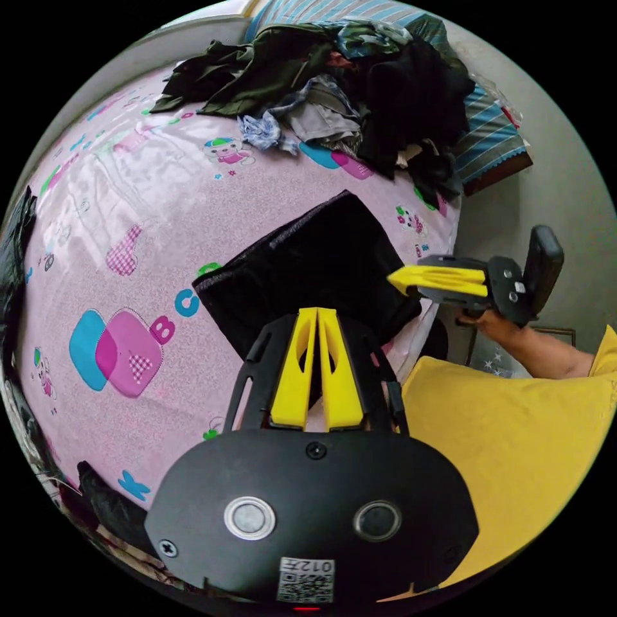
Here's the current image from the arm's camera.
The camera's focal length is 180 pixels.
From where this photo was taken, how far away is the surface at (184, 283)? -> Estimated at 8.5 inches.
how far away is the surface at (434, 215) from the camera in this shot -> 18.5 inches from the camera.
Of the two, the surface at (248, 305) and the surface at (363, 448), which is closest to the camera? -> The surface at (363, 448) is in front.
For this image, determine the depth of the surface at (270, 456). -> 1.7 inches or so.
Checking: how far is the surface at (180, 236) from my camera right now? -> Maybe 8.5 inches.
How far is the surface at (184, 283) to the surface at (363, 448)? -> That's roughly 10.7 inches.
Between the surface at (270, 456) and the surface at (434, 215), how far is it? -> Roughly 28.0 inches in a straight line.
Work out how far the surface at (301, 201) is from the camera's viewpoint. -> About 11.7 inches from the camera.
